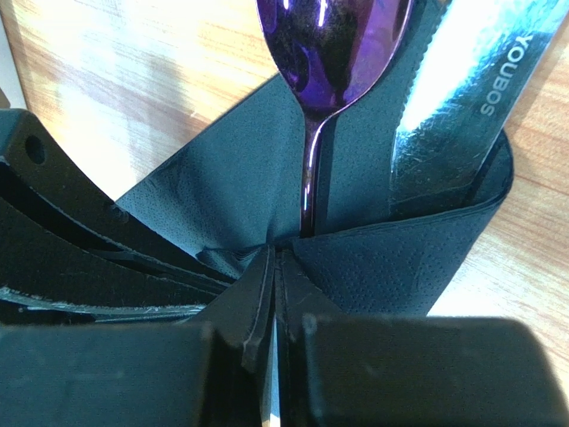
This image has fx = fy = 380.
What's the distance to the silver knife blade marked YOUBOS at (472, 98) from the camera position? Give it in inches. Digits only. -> 3.3
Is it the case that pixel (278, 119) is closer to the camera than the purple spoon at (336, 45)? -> no
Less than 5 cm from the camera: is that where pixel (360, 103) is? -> no
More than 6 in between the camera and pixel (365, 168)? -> no
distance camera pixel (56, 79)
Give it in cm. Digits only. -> 17.9
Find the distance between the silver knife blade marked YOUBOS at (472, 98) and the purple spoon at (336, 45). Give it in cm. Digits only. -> 3.3
